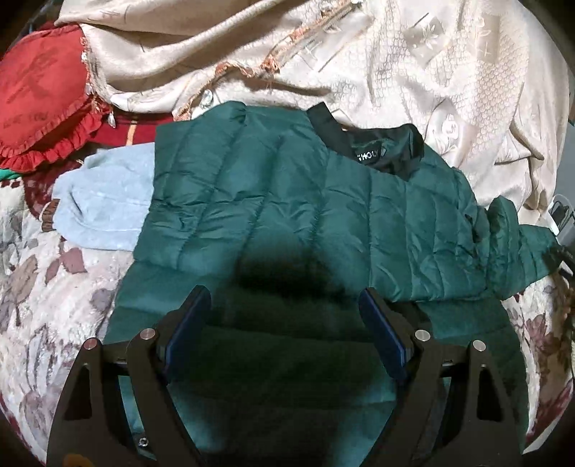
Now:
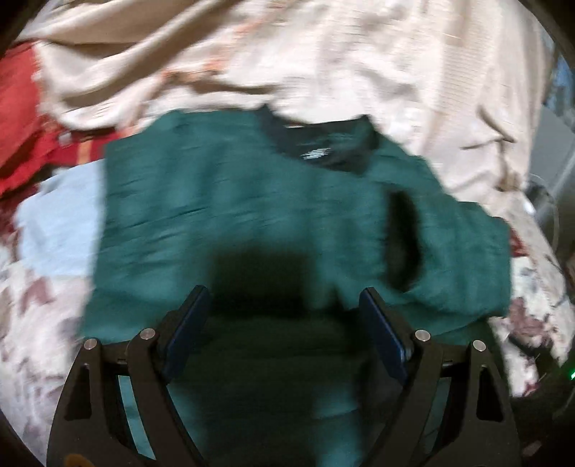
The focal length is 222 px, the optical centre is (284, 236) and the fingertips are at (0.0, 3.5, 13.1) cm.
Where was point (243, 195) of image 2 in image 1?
[300, 187]
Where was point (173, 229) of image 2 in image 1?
[229, 211]
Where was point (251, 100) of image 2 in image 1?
[304, 100]
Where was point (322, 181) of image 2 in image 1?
[372, 181]
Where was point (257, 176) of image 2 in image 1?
[313, 171]
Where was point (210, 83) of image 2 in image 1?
[265, 81]
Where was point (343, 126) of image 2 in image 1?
[389, 133]
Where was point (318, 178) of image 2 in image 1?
[369, 178]
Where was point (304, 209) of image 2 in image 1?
[356, 204]
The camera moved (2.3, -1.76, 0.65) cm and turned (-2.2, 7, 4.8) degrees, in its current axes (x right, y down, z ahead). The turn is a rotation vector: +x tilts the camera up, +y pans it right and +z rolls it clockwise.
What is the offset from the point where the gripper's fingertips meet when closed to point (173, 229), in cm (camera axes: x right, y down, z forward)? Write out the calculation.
Same point in image 1: (229, 211)
Lens distortion: too large to triangulate
Depth by eye ≈ 16.8 cm
Right of the camera ≈ -9.3 cm
Down from the camera ≈ -0.6 cm
From the fingertips = (right, down, depth) - fingertips = (-9.3, -0.6, 16.8) - (0.0, 3.5, 13.1) = (-9.3, -4.1, 3.7) cm
Would closing now pinch that exact spot? no
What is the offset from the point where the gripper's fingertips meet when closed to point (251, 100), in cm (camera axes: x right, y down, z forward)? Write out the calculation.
Same point in image 1: (304, 100)
Lens distortion: too large to triangulate
Depth by eye ≈ 24.6 cm
Right of the camera ≈ -4.3 cm
Down from the camera ≈ -17.5 cm
From the fingertips = (right, down, depth) - fingertips = (-4.3, -17.5, 24.6) - (0.0, 3.5, 13.1) = (-4.3, -21.0, 11.5) cm
Would closing now pinch that exact spot? no
